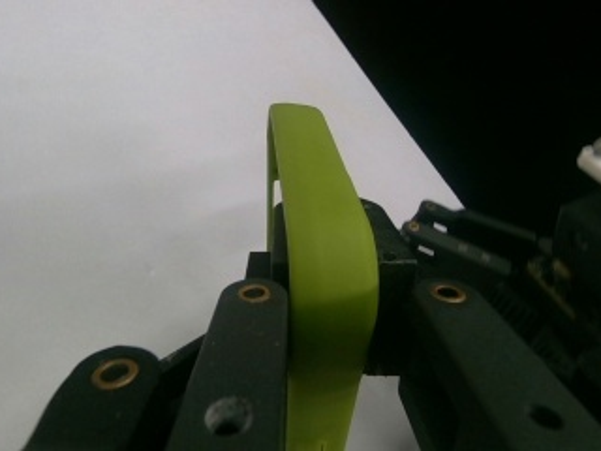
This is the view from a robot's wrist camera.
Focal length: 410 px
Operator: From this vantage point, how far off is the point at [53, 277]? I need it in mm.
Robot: Approximately 175 mm.
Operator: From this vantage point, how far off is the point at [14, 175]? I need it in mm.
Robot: Approximately 184 mm.
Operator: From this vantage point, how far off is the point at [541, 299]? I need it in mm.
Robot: Approximately 175 mm.
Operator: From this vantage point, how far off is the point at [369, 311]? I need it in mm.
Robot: Approximately 76 mm.
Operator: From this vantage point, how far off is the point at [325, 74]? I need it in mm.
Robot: Approximately 442 mm.
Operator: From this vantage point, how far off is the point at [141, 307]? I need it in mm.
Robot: Approximately 194 mm.
